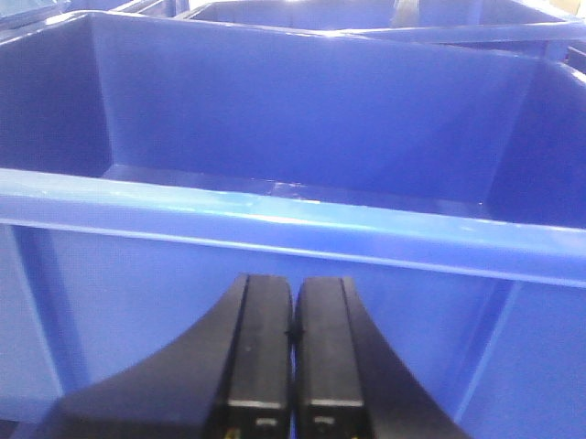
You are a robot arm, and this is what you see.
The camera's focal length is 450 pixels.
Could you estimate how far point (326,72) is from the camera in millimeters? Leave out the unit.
459
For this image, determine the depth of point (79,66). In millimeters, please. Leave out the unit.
435
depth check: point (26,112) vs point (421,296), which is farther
point (26,112)
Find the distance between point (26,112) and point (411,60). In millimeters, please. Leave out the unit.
349
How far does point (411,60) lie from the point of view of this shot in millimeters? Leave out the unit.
448
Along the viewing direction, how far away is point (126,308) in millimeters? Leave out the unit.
209
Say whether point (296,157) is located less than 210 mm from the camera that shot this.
No.
